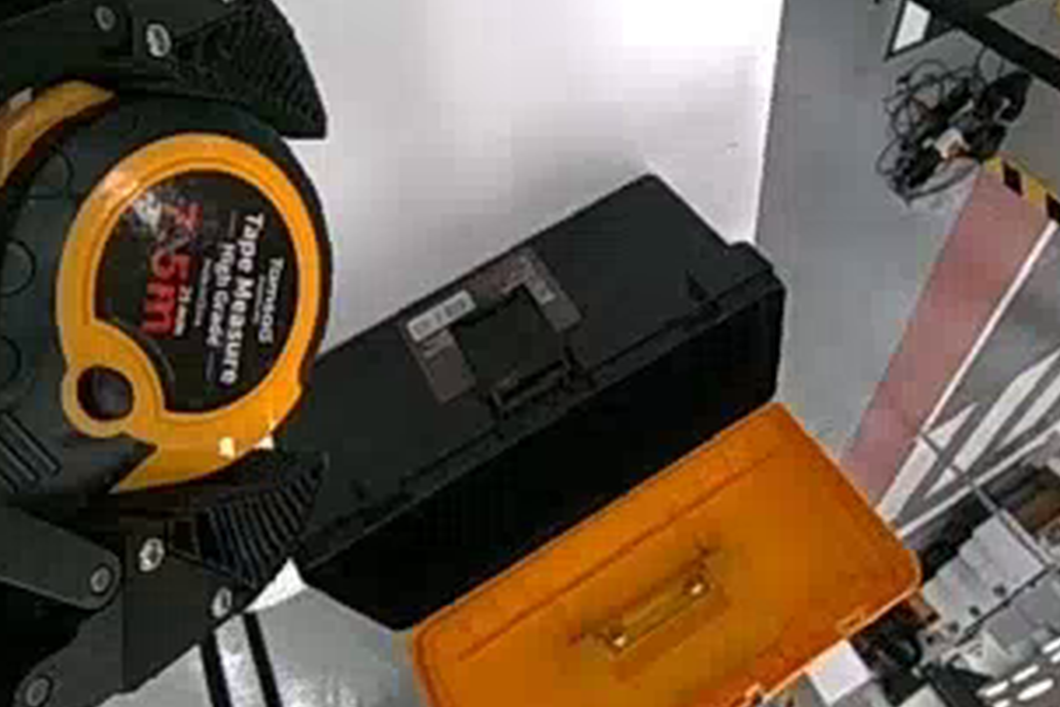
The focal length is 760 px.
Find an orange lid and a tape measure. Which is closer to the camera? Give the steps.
Orange lid: pixel (669, 610), depth ~ 59.1 cm
Tape measure: pixel (166, 253), depth ~ 13.4 cm
Comparison: 13.4 < 59.1
Closer to the camera: tape measure
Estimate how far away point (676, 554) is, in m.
0.617
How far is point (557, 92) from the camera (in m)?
0.490
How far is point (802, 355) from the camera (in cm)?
310.0
